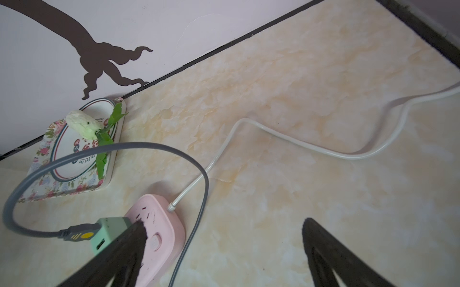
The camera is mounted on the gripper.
Prompt: What lateral offset separates the pink power strip from the gripper's fingertips? Roughly is fine.
Response: Left: 0.08 m

Prompt: gripper pushed 0.14 m where it points... still short of the pink power strip? Return a boolean.
Response: False

